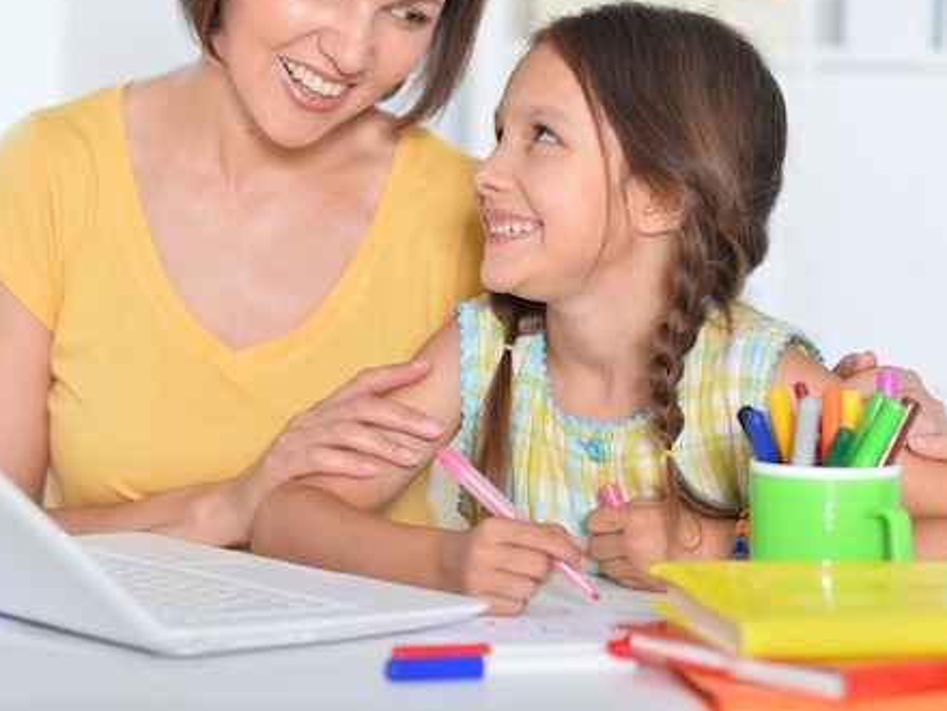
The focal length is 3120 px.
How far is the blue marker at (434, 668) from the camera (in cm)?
150.6
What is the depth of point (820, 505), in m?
1.616
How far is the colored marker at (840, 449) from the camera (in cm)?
163.0
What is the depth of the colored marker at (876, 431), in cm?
162.6
